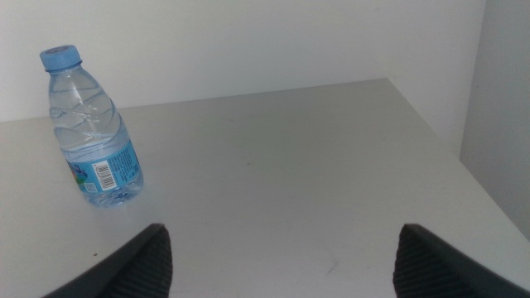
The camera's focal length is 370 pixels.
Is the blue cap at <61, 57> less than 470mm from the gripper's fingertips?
yes
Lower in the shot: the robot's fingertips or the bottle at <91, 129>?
the robot's fingertips
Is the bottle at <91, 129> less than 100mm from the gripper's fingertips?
no
